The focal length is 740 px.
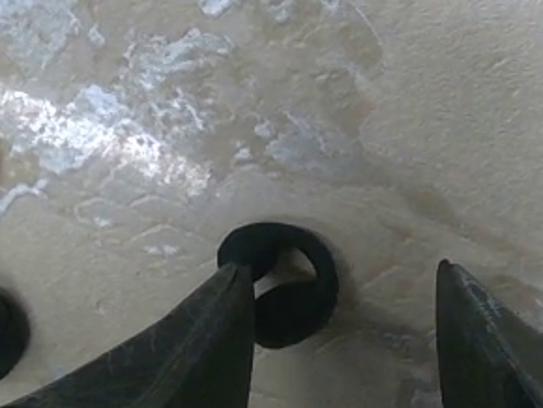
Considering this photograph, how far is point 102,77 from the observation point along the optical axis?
16.3 centimetres

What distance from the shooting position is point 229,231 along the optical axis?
0.536 feet

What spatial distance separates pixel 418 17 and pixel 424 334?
6.7cm

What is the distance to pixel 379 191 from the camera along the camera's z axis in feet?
0.505

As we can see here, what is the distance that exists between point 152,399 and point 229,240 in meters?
0.081

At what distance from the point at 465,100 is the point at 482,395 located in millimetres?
71

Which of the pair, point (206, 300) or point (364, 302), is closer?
point (206, 300)

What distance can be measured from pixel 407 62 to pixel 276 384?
0.253 ft

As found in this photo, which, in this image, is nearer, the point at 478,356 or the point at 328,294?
the point at 478,356

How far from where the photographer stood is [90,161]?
0.168 metres

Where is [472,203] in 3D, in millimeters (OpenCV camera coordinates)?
(42, 0, 150)

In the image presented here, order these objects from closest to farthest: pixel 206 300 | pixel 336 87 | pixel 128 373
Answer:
pixel 128 373 < pixel 206 300 < pixel 336 87

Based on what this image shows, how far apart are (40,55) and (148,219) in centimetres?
4.3

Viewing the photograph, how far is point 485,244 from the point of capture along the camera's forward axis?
15.1 cm

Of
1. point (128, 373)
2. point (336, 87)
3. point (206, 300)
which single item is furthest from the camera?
point (336, 87)

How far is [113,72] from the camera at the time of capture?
6.39 inches

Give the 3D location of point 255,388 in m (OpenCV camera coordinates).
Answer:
(-0.003, 0.042, 0.169)

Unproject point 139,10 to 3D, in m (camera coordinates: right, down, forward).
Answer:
(-0.028, -0.041, 0.158)

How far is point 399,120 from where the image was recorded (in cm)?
15.0

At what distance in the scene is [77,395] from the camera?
0.084m

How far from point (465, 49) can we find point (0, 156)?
10.5 centimetres

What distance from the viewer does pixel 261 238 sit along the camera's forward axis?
0.159 m
